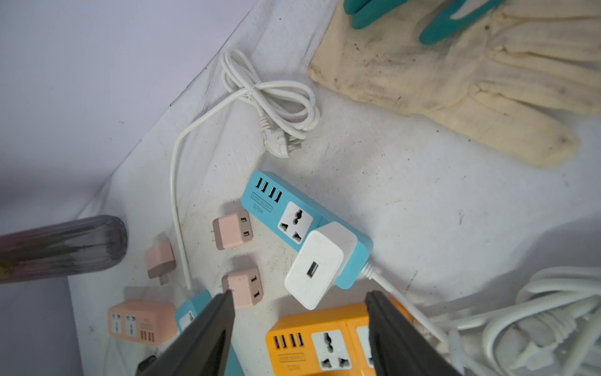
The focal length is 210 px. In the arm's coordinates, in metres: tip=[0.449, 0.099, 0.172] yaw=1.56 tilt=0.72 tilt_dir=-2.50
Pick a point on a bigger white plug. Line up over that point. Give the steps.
Bigger white plug: at (330, 243)
Going straight down, the gripper lands at: (342, 265)
Offset right in the picture ≈ -0.009 m
Offset up in the picture ≈ 0.014 m
Picture right, in the arm's axes = (cos(yaw), sin(yaw)) = (cos(1.56), sin(1.56)) = (0.011, 1.000)
Picture up, in the arm's axes = (-sin(yaw), cos(yaw)) = (-1.000, 0.011)
Move = offset right × picture right + offset up × picture up = -0.009 × (0.011, 1.000) + 0.014 × (-1.000, 0.011) = (-0.014, -0.009) m
New position = tip + move = (0.449, 0.099) + (-0.014, -0.009) = (0.435, 0.090) m
Distance to move = √((-0.014)² + (-0.009)²) = 0.017 m
Lined up before the move (within 0.02 m)? 0.017 < 0.02, so yes
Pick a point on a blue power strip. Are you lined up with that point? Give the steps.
Blue power strip: at (274, 201)
Going straight down, the gripper lands at: (342, 265)
Offset right in the picture ≈ -0.095 m
Offset up in the picture ≈ 0.044 m
Picture right, in the arm's axes = (cos(yaw), sin(yaw)) = (cos(1.56), sin(1.56)) = (0.011, 1.000)
Picture up, in the arm's axes = (-sin(yaw), cos(yaw)) = (-1.000, 0.011)
Move = offset right × picture right + offset up × picture up = -0.095 × (0.011, 1.000) + 0.044 × (-1.000, 0.011) = (-0.045, -0.095) m
New position = tip + move = (0.449, 0.099) + (-0.045, -0.095) = (0.404, 0.004) m
Distance to move = √((-0.045)² + (-0.095)²) = 0.105 m
Lined up (within 0.02 m)? 0.105 ≥ 0.02, so no
